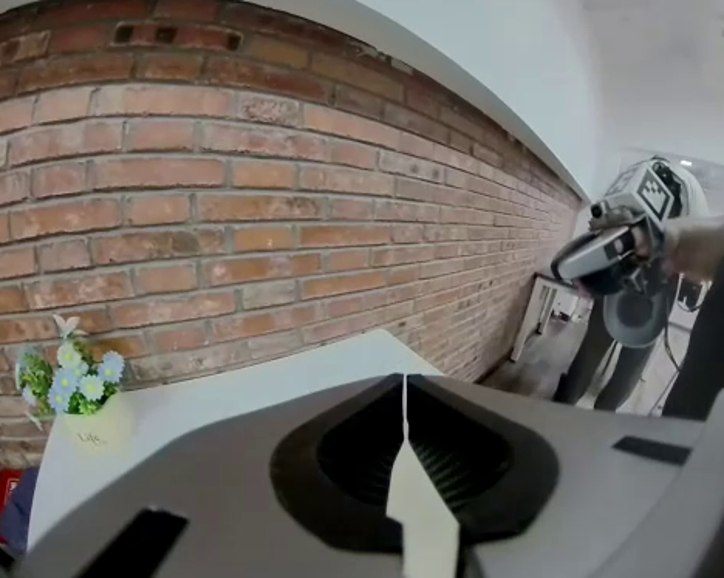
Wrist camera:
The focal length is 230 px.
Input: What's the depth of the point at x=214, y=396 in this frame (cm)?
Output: The depth is 41.6 centimetres.
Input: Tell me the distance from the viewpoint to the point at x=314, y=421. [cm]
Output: The camera is 7.6 centimetres from the point at x=314, y=421.
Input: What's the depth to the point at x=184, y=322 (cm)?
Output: Roughly 40.3 centimetres from the viewpoint.
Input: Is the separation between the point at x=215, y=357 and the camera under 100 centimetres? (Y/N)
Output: Y
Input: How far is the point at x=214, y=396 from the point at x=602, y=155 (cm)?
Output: Close to 332.7 centimetres.
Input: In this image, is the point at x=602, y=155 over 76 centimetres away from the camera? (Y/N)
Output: Y
